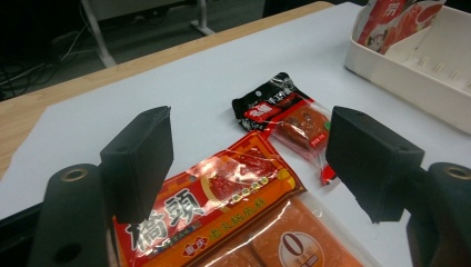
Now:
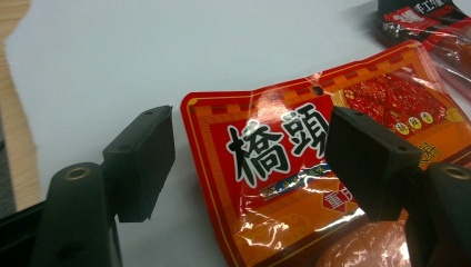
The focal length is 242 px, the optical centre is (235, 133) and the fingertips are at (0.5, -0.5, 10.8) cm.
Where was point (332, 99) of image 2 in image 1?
[201, 182]
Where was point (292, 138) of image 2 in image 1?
[170, 215]
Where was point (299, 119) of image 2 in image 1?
[176, 201]
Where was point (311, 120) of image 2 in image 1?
[184, 200]
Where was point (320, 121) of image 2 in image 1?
[190, 199]
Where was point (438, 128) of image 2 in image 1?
[269, 186]
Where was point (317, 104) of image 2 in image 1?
[190, 187]
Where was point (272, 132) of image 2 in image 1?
[158, 214]
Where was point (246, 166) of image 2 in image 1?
[139, 239]
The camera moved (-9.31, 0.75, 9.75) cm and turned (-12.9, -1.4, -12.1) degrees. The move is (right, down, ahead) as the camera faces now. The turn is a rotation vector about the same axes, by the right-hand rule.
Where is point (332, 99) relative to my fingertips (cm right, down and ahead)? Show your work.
Match in image 1: (201, 182)
Lens distortion: small
Without the rotation = (201, 182) rotated by (12.9, 1.4, 12.1) degrees = (204, 120)
Shift in x = 204 − 332 = -128 px
Pixels from centre = 204 − 235 = -31 px
Depth = (focal length × move right − pixels from centre × move ahead) / shift = (242 × (-9.31) − (-31) × 9.75) / (-128) = (-2253.02 − (-302.25)) / (-128) = -1950.77 / (-128) = 15.2 cm
Right of the camera = (x − centre x) × depth / focal length = (332 − 235) × 15.2 / 242 = 6.1 cm
Down from the camera = (y − centre y) × depth / focal length = (99 − 133) × 15.2 / 242 = -2.1 cm
Offset = (right, down, depth) − fingertips = (6.1, -2.1, 15.2) − (0.5, -0.5, 10.8) = (5.6, -1.6, 4.4) cm
Between the fingers? no
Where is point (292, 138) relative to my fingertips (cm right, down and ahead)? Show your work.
Match in image 1: (170, 215)
Lens distortion: small
Without the rotation = (170, 215) rotated by (12.9, 1.4, 12.1) degrees = (169, 144)
Shift in x = 169 − 292 = -123 px
Pixels from centre = 169 − 235 = -66 px
Depth = (focal length × move right − pixels from centre × move ahead) / shift = (242 × (-9.31) − (-66) × 9.75) / (-123) = (-2253.02 − (-643.5)) / (-123) = -1609.52 / (-123) = 13.1 cm
Right of the camera = (x − centre x) × depth / focal length = (292 − 235) × 13.1 / 242 = 3.1 cm
Down from the camera = (y − centre y) × depth / focal length = (138 − 133) × 13.1 / 242 = 0.3 cm
Offset = (right, down, depth) − fingertips = (3.1, 0.3, 13.1) − (0.5, -0.5, 10.8) = (2.6, 0.8, 2.3) cm
Between the fingers? no
